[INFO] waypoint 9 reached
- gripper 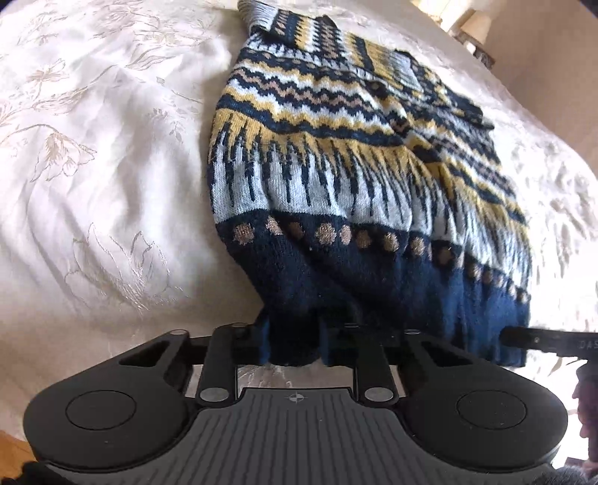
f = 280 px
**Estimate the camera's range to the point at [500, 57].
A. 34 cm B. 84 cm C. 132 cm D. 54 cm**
C. 132 cm

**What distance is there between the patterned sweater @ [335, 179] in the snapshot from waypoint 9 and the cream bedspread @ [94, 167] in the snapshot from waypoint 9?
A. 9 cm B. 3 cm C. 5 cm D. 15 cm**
D. 15 cm

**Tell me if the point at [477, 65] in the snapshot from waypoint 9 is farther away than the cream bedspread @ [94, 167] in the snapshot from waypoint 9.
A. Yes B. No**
A. Yes

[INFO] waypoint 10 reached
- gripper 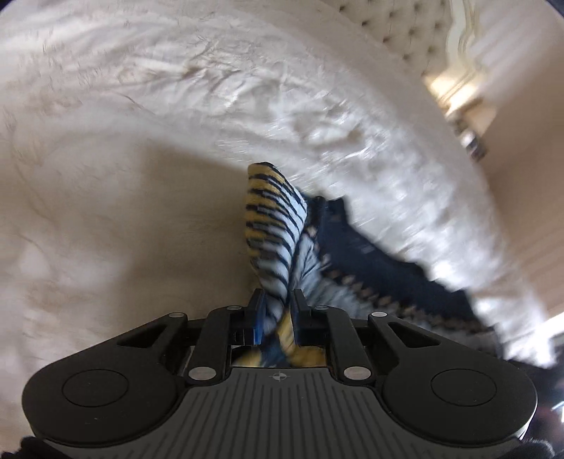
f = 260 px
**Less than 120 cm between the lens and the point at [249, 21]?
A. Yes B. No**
A. Yes

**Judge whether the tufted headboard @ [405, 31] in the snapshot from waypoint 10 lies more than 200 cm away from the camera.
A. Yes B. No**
B. No

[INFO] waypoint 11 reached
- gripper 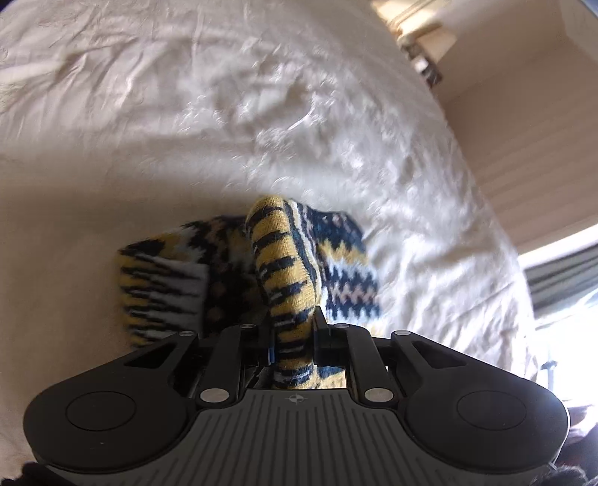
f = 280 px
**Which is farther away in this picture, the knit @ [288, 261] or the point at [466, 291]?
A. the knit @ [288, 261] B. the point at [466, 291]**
B. the point at [466, 291]

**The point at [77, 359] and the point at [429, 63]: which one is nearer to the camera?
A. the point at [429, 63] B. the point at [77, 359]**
B. the point at [77, 359]

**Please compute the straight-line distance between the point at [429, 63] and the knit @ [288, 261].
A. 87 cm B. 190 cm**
B. 190 cm

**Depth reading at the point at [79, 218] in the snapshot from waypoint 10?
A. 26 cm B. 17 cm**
B. 17 cm

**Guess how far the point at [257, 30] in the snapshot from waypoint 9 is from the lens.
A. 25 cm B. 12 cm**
A. 25 cm

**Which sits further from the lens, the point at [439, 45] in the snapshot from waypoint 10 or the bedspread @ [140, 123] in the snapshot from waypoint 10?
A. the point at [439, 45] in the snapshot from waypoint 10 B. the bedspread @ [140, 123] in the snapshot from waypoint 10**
A. the point at [439, 45] in the snapshot from waypoint 10

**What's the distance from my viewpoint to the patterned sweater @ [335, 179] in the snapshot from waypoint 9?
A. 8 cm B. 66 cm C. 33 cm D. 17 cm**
D. 17 cm

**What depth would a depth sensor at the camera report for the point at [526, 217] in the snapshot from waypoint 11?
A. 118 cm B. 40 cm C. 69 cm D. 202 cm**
A. 118 cm

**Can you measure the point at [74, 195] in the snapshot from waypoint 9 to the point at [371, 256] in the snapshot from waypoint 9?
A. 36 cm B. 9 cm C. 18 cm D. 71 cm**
C. 18 cm

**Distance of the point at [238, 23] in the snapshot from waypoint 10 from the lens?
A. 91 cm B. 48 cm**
B. 48 cm

